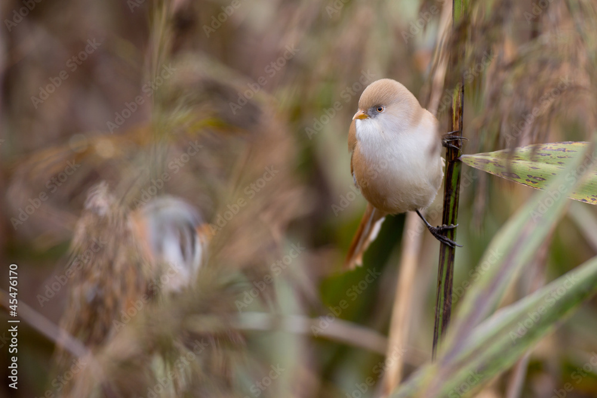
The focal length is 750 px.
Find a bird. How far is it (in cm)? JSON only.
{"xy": [393, 161], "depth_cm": 38.4}
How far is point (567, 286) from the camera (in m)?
0.33
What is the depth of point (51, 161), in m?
0.52
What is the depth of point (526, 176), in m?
0.33
